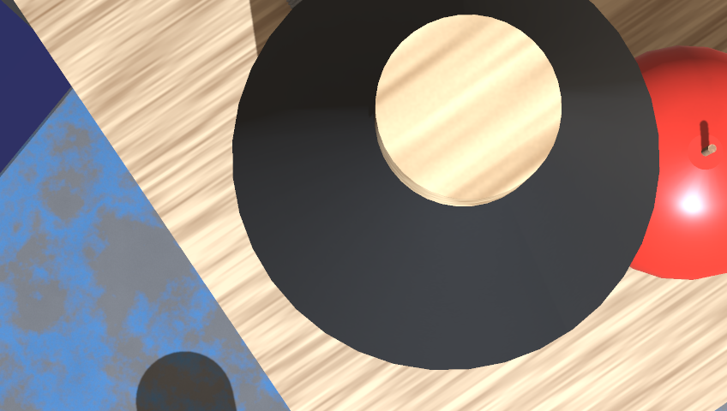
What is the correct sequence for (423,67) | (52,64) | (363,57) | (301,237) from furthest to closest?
(52,64) → (301,237) → (363,57) → (423,67)

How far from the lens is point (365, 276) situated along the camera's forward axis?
1.094 feet

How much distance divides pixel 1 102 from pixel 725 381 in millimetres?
1274

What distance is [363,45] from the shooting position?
0.324 m

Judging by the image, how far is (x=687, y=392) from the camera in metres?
0.588

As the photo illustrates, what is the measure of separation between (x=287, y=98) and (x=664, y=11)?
286 mm

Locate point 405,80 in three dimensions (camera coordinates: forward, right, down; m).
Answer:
(0.283, 0.007, -0.020)

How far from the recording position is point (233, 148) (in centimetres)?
36.0

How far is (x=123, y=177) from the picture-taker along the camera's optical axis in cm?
102.9

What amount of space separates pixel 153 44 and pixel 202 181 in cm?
5.0

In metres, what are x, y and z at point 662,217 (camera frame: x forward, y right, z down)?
(0.530, 0.090, 0.004)

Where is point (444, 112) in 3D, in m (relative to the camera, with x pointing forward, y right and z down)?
(0.282, 0.013, -0.015)

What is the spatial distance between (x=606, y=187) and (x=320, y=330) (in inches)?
10.47

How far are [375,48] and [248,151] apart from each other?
0.046 m

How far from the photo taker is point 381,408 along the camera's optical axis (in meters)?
0.588

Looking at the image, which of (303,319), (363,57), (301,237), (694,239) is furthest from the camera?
(303,319)

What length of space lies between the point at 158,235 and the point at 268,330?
0.446 m

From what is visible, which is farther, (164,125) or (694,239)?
(164,125)

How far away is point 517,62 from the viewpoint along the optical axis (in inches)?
11.14

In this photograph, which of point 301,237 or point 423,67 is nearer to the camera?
point 423,67

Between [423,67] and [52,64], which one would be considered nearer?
[423,67]

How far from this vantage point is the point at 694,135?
0.526m

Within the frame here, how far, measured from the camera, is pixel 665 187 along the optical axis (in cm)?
52.7
